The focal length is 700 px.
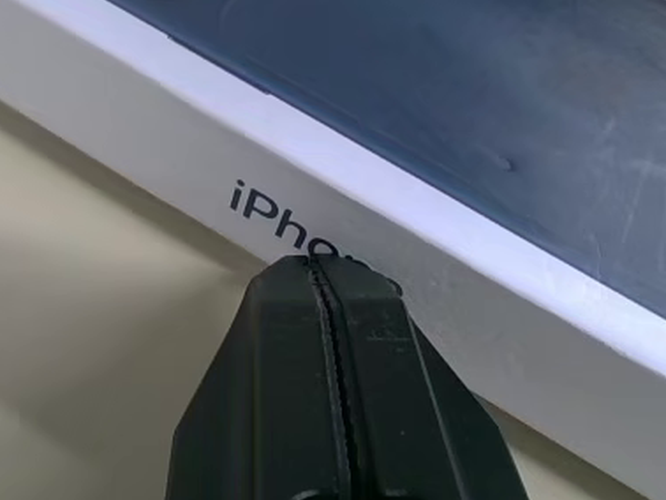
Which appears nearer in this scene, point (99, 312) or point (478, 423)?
point (478, 423)

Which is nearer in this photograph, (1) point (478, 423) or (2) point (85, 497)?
(1) point (478, 423)

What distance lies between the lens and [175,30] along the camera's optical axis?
94 mm

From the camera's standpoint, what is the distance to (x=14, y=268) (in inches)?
4.20

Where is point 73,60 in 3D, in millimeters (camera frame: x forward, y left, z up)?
(92, 36, 26)

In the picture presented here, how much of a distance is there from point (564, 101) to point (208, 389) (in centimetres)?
7.3

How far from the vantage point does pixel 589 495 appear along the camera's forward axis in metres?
0.111

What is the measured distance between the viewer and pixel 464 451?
0.063m

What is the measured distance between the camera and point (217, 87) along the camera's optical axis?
0.296ft

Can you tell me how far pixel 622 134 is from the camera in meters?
0.110

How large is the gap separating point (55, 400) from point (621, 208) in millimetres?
84

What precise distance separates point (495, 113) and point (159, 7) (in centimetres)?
5.1

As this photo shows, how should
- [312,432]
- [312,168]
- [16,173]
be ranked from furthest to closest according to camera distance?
[16,173] → [312,168] → [312,432]

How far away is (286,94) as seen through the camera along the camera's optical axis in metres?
0.093

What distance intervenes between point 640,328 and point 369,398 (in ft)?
0.135

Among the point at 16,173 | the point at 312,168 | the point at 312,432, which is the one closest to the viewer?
the point at 312,432

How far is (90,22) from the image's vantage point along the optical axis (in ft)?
0.298

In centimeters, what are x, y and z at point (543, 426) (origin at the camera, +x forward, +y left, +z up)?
(10.1, -2.9, -2.4)

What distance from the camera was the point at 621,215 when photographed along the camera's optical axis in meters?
0.099

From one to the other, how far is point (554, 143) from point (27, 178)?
8.6 cm

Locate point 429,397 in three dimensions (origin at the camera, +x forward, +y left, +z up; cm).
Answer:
(6.6, -0.9, -1.4)

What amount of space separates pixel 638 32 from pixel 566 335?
6.9 centimetres

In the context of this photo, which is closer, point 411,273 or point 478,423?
point 478,423
